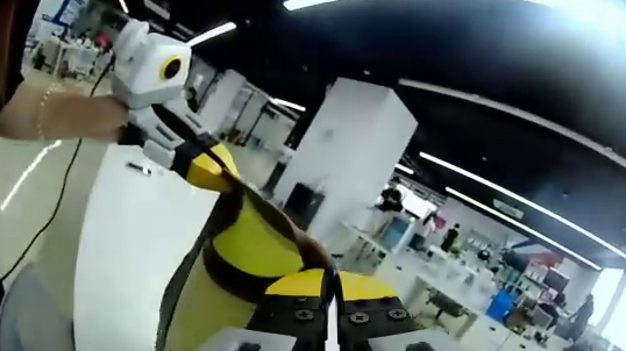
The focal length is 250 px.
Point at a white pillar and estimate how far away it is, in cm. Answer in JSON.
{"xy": [356, 138], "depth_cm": 318.1}
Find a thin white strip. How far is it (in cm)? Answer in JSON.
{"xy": [466, 198], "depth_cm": 571.0}
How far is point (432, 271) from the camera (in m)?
2.44
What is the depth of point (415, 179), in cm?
597.5
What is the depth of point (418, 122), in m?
4.04
